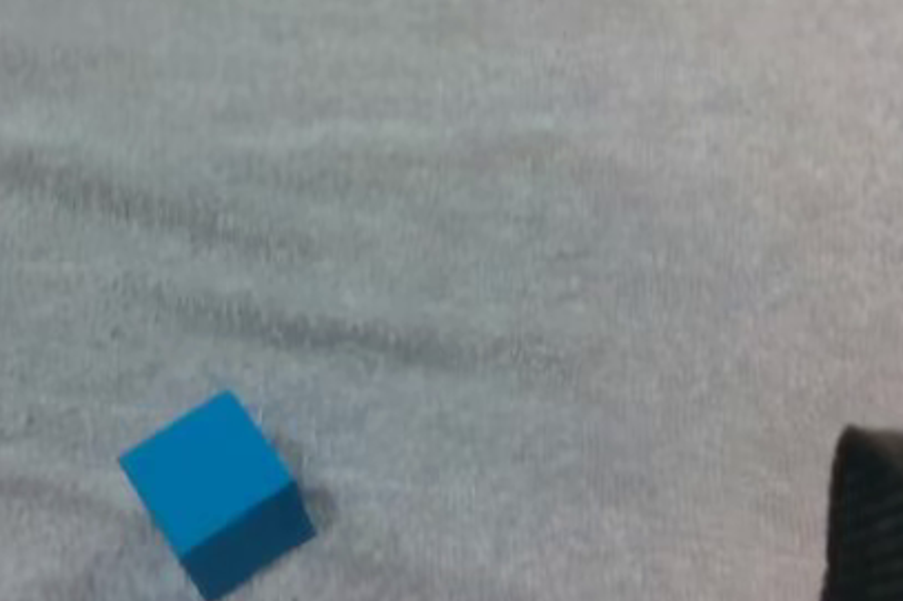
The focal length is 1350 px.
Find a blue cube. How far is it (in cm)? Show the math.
Position in the image: (211, 480)
Edges: (173, 421), (264, 564)
Size in pixels = √((264 - 173)² + (564 - 421)²) = 169 px
Physical size ≈ 4.8 cm
Distance = focal length · physical size / size in pixels = 1350 · 4.8 / 169 = 38.3 cm
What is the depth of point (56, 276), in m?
0.461
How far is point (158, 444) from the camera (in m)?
0.379
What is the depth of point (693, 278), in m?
0.423
